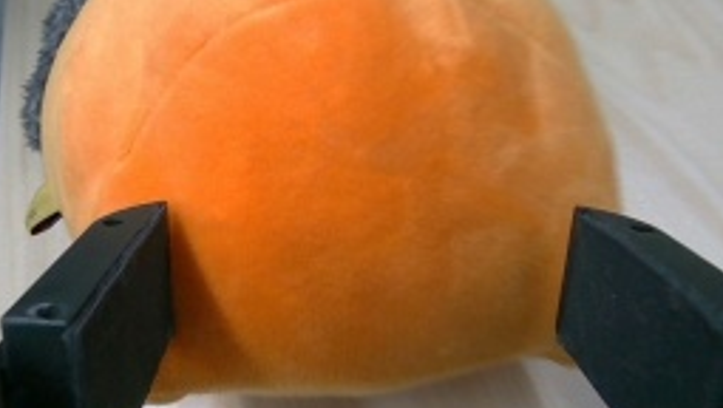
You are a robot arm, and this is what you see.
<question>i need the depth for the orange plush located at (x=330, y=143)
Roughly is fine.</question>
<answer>9 cm</answer>
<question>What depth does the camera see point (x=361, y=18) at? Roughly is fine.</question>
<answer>9 cm</answer>
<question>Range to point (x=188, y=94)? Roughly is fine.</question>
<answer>9 cm</answer>
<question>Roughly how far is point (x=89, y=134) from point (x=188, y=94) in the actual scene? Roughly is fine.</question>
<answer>2 cm</answer>
